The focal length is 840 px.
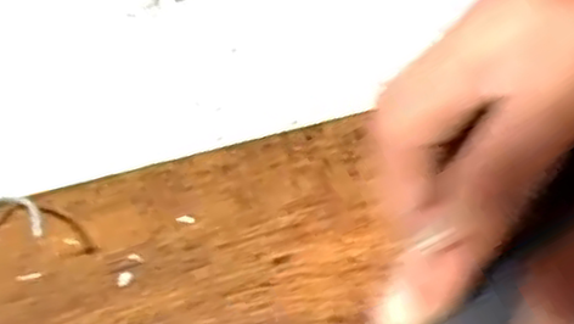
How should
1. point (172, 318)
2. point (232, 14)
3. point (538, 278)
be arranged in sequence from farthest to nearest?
point (232, 14) → point (172, 318) → point (538, 278)

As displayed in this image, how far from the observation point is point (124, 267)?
0.268 meters

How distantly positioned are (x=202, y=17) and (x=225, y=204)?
112 mm

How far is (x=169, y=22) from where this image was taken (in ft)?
1.167

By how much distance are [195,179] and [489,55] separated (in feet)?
0.373

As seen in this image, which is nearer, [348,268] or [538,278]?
[538,278]

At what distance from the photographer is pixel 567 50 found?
0.673 feet

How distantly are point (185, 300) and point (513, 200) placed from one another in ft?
0.348

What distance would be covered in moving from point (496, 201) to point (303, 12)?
0.187 metres

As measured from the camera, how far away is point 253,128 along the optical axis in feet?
1.288

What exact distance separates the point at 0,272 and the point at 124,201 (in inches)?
1.75

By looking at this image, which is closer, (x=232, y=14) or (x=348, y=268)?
(x=348, y=268)

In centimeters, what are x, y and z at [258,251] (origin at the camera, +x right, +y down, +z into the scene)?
(-0.9, 2.8, 26.9)

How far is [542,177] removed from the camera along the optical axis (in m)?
0.210

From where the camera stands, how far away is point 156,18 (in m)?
0.355

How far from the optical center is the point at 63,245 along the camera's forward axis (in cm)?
27.3

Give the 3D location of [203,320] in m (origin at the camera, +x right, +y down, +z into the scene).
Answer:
(-0.025, 0.048, 0.254)

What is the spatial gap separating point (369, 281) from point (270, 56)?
0.489 feet

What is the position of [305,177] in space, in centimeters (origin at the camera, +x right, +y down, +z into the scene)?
(0.6, 0.5, 28.7)

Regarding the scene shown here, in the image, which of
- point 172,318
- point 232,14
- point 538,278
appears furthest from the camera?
point 232,14

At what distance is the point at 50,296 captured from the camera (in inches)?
10.31

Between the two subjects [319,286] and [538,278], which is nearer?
[538,278]

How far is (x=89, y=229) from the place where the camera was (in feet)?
0.908
